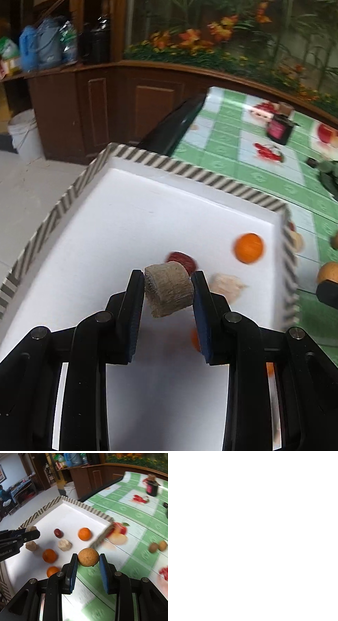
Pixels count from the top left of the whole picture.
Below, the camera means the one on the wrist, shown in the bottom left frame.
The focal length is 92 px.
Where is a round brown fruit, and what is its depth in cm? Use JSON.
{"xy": [88, 557], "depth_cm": 10.9}
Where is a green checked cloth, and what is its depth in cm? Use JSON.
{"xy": [131, 511], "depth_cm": 25.8}
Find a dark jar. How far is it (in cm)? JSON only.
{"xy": [151, 488], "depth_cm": 27.2}
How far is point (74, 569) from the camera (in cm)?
8.8
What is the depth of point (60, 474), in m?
1.662
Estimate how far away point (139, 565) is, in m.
0.157
